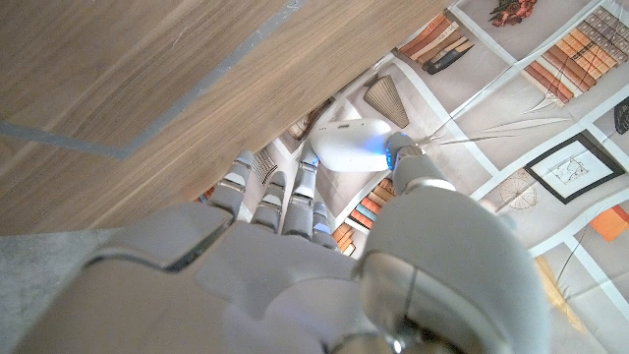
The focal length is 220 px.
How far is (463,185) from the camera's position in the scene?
46.2cm

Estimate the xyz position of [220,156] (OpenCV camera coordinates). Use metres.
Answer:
(-0.224, -0.059, 0.500)

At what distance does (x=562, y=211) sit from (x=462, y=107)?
0.264 metres

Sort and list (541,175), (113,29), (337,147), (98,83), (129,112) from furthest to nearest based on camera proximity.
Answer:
(541,175)
(129,112)
(98,83)
(113,29)
(337,147)

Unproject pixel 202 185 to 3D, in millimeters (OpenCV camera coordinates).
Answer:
(-296, 2, 560)

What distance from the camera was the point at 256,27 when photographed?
29.6 centimetres

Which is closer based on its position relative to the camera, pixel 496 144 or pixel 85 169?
pixel 85 169

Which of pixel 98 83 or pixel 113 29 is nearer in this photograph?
pixel 113 29

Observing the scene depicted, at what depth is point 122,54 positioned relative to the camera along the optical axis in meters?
0.240

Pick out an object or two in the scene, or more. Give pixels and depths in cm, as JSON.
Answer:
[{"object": "white case", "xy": [351, 145], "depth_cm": 14.3}]

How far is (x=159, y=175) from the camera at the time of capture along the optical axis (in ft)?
1.439

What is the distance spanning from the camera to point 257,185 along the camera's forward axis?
58.4 centimetres

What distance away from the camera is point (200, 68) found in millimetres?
301

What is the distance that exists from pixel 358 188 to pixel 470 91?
1.012 feet

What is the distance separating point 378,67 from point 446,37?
162 millimetres

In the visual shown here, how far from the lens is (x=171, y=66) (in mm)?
278

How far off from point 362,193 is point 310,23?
33.4 cm

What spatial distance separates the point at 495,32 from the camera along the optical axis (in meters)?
0.481
